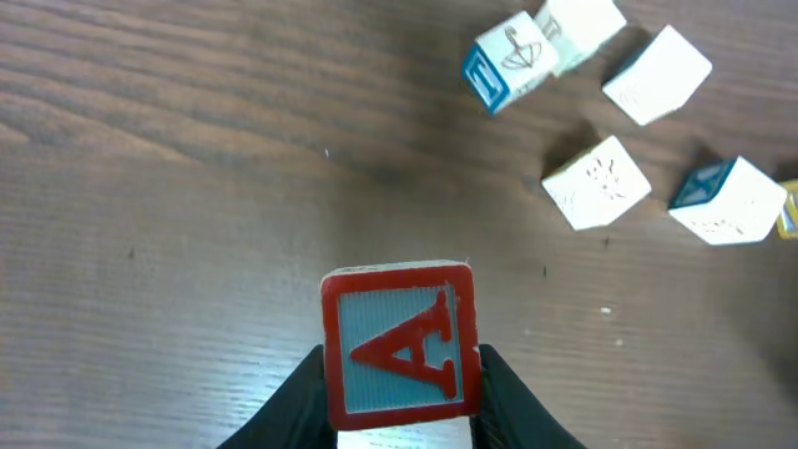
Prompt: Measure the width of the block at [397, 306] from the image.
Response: 2.9 cm

